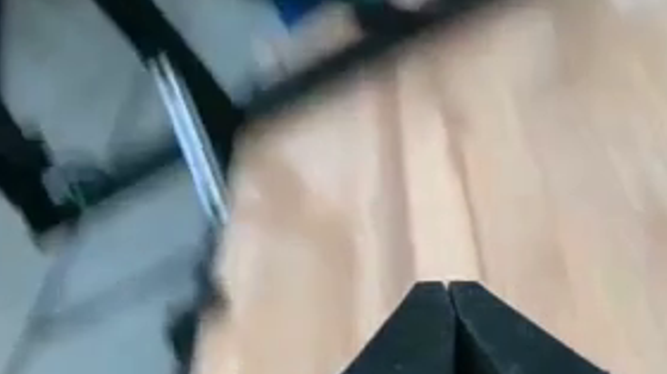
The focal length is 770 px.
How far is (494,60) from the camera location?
635 millimetres

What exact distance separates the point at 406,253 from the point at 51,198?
48.8cm

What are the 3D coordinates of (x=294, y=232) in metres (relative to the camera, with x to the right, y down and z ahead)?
(-0.031, 0.036, 0.622)

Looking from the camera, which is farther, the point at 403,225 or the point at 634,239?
the point at 403,225

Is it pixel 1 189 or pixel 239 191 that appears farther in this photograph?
pixel 1 189

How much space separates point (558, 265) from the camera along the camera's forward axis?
44.0cm

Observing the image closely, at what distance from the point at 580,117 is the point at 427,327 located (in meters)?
0.468

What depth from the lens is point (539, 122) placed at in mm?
543

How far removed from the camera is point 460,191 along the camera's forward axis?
53.8cm

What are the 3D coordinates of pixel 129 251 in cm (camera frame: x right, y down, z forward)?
(-68.8, 21.8, 265.3)

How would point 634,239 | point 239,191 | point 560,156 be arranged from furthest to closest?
point 239,191
point 560,156
point 634,239

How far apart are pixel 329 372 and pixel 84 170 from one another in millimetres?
502

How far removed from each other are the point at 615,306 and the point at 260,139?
1.488ft

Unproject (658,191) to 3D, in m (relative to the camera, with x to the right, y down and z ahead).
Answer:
(0.188, 0.003, 0.437)

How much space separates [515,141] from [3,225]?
11.003 ft

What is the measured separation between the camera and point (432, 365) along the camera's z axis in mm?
77

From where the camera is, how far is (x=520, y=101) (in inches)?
22.62

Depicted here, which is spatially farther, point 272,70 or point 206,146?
point 272,70

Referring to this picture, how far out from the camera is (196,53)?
749mm

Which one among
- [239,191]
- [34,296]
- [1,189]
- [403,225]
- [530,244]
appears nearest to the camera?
[530,244]

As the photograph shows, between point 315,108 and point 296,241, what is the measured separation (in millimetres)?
192

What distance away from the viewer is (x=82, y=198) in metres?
0.866

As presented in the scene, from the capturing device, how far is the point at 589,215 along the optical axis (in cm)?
45.3
